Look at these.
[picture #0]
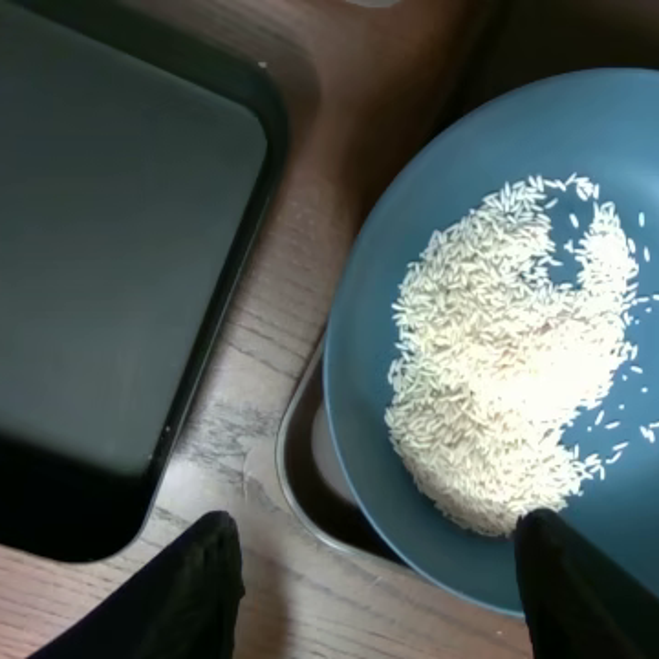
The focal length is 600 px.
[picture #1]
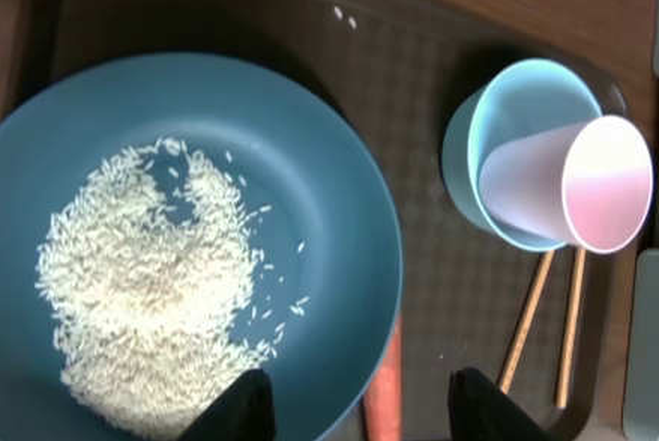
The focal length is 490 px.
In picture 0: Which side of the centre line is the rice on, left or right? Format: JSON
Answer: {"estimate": "right"}
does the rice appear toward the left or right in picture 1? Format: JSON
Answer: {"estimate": "left"}
